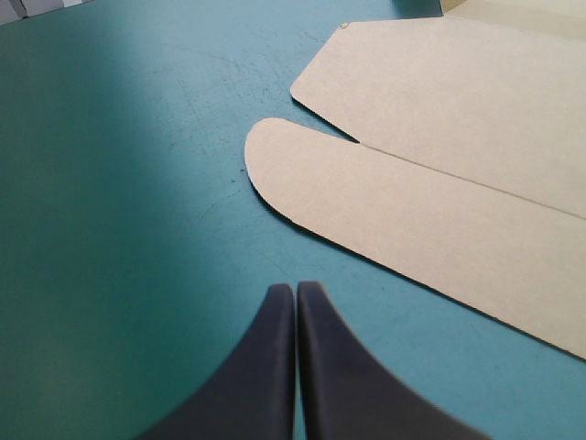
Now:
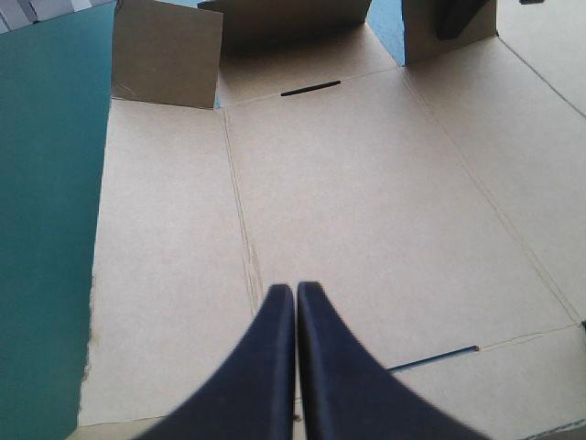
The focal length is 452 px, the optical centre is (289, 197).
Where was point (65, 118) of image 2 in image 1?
[53, 115]
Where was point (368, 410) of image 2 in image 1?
on the gripper
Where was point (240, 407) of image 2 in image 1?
on the gripper
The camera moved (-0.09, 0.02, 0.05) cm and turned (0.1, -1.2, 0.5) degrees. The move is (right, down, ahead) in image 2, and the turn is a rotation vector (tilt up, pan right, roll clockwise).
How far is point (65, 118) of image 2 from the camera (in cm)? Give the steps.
In image 1: (53, 115)
Lens distortion: small
With the camera's turn undone = (53, 115) rotated by (-0.1, 1.2, -0.5) degrees = (64, 119)
Disparity in x = 64 − 65 = -1 px, too small to triangulate
Estimated depth ≈ 47.2 cm
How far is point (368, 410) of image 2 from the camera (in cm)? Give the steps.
In image 1: it moves with the camera, so can't triangulate
Estimated depth ≈ 6.4 cm
